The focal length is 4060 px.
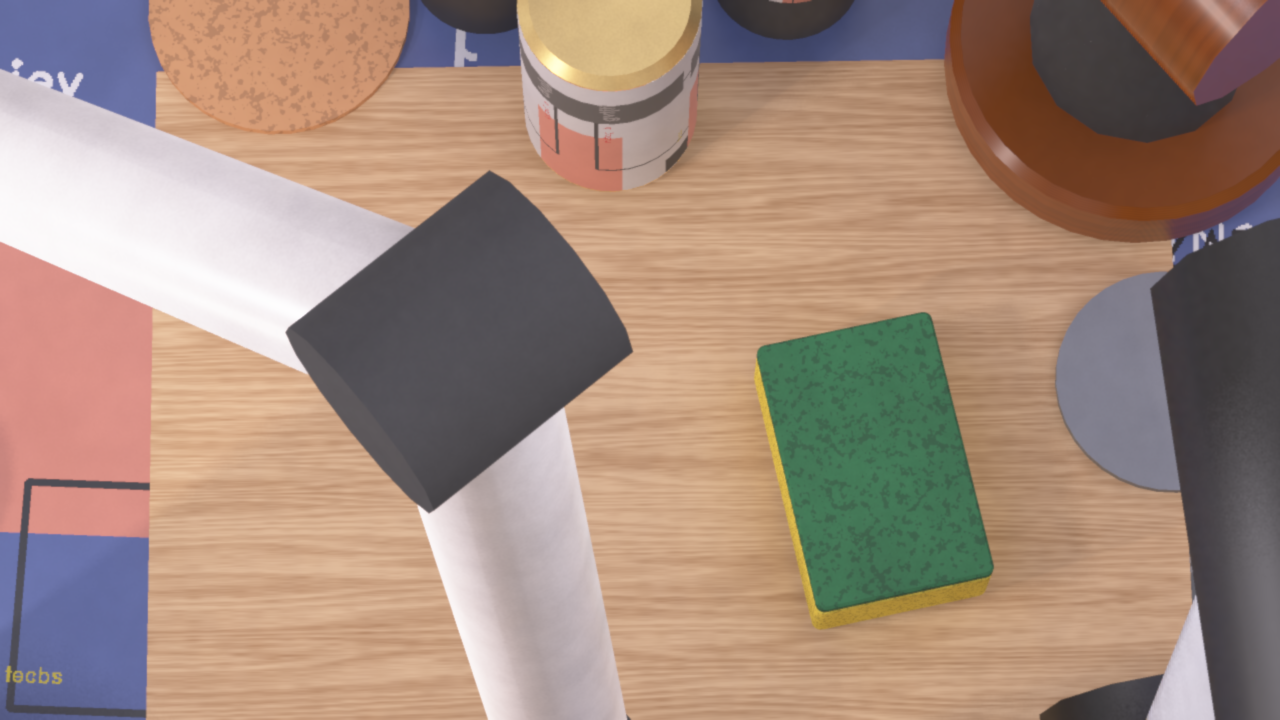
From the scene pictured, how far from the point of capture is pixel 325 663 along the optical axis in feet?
4.920

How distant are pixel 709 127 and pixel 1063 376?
16.6 cm

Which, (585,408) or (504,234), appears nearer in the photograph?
(504,234)

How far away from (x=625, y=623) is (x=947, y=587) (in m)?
0.121

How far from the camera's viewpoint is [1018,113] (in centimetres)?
152.3

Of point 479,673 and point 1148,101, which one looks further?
point 1148,101

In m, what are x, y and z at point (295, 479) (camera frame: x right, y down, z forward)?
(-0.129, 0.045, 1.519)

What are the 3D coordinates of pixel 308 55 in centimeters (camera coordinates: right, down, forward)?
(-12.8, -11.7, 156.1)

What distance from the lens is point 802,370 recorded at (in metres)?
1.493

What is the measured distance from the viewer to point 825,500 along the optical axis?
58.24 inches

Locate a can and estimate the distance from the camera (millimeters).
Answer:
(610, 86), 1436 millimeters

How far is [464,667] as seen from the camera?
4.919 feet

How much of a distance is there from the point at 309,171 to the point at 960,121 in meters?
0.249

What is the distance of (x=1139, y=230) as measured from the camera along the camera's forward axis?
1526 mm

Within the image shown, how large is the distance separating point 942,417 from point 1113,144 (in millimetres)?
125

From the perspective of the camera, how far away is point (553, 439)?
3.102 ft

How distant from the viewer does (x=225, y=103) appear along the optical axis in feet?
5.103
